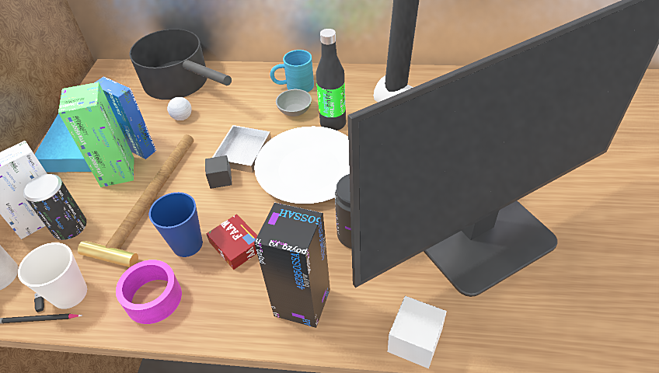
the depth at the hammer located at (x=135, y=214)? In cm, please. Round it. Answer: 100
closer one? the box located at (x=294, y=263) / the cup located at (x=173, y=214) Answer: box
Find the distance between point (x=597, y=173) and the camera. In cm, please. Round it. Answer: 104
Depth of point (x=510, y=187) from the viewer? In cm, please. Round it. Answer: 85
Depth to point (x=654, y=61), please. In cm, please. Round it. Answer: 124
